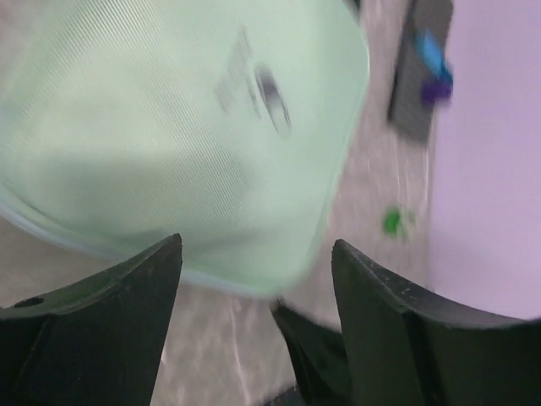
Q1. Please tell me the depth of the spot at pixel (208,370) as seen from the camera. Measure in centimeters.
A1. 33.8

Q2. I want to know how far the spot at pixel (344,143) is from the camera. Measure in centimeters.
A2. 29.4

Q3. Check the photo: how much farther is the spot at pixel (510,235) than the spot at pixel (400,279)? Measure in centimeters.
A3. 52.9

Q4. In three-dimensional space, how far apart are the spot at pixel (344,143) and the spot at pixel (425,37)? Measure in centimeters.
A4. 39.2

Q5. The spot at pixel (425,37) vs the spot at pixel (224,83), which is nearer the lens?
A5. spot at pixel (224,83)

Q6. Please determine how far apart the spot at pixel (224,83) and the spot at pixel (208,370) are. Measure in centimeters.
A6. 28.2

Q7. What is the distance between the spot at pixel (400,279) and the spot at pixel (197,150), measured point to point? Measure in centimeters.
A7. 13.8

